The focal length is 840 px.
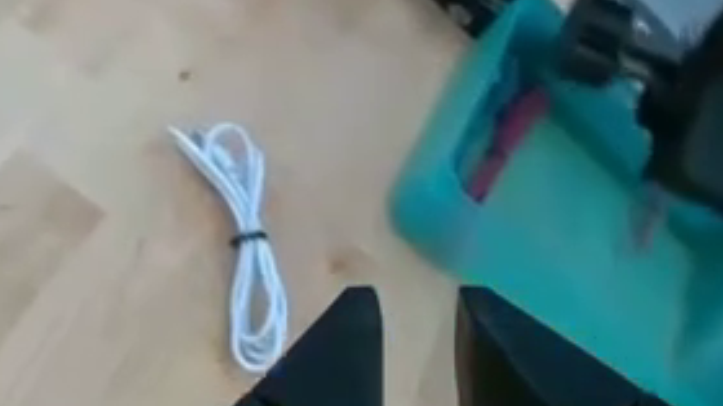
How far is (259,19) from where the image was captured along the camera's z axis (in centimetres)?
48.6

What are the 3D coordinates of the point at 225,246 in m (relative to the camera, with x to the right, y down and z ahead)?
(-0.069, 0.022, 0.420)

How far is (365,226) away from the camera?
47.8 centimetres

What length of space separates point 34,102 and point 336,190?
0.170m

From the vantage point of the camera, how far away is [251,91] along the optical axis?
1.521 feet

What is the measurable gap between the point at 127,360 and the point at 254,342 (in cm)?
6.0

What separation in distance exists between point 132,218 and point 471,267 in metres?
0.196

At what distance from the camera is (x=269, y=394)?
7.6 cm

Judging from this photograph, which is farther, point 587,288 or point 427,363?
point 587,288

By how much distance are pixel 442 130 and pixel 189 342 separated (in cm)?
19.1

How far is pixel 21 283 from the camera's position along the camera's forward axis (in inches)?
14.03

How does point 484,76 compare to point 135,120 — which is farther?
point 484,76

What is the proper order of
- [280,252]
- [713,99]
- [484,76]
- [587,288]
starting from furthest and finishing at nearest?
1. [587,288]
2. [484,76]
3. [280,252]
4. [713,99]

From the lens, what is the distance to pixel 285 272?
43.6 centimetres

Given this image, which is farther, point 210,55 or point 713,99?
point 210,55

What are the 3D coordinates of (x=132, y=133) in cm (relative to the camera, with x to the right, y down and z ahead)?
(-11.4, -3.5, 41.1)

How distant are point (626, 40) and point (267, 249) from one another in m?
0.208

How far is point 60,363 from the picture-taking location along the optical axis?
0.355m

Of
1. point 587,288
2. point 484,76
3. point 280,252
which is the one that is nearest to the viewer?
point 280,252

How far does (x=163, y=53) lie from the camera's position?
1.440 feet

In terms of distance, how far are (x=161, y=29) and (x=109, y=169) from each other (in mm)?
90

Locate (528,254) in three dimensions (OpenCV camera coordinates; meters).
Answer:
(0.094, 0.029, 0.482)

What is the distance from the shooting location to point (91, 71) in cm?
41.1
